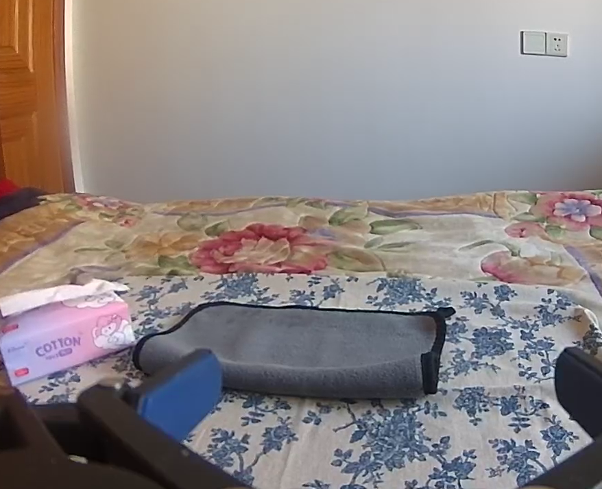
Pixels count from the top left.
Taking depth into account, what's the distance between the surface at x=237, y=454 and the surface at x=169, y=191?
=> Around 1.795 meters.
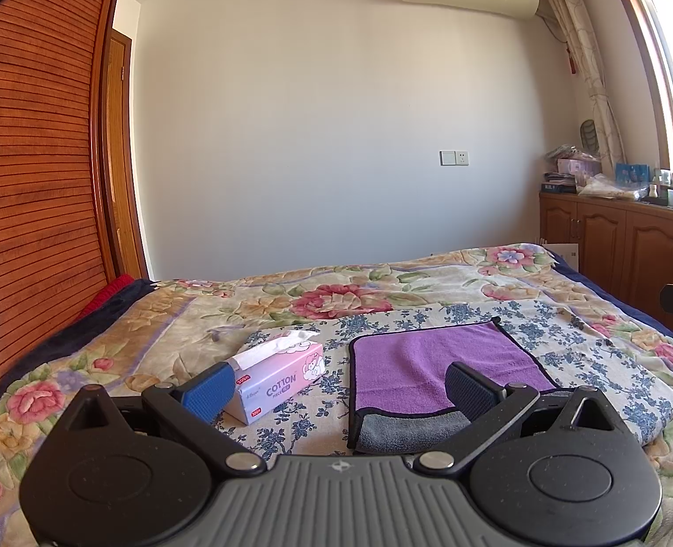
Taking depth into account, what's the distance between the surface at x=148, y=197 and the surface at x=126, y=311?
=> Around 1.338 meters.
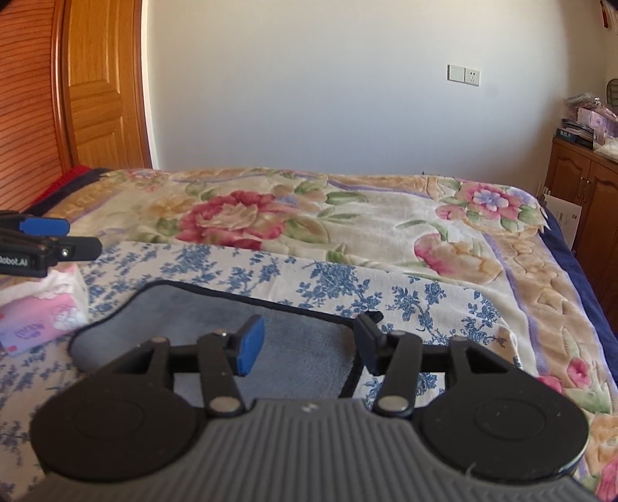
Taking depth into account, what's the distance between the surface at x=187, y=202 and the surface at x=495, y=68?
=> Around 1.514 meters.
